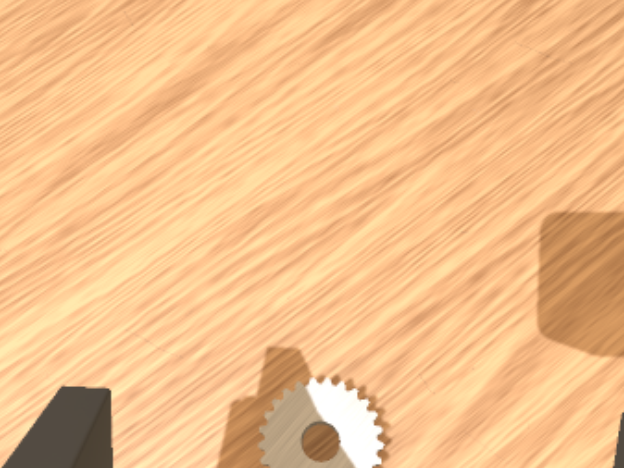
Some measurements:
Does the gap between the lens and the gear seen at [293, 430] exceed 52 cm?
no

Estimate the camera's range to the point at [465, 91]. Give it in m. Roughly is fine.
Its depth is about 0.27 m.

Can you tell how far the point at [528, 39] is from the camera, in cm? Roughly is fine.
That's 28 cm.

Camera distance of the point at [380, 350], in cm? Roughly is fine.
Looks like 25 cm.

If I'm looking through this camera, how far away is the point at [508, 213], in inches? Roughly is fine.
Roughly 10 in from the viewpoint.

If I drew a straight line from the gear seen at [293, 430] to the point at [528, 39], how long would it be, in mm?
Best guess: 150 mm.

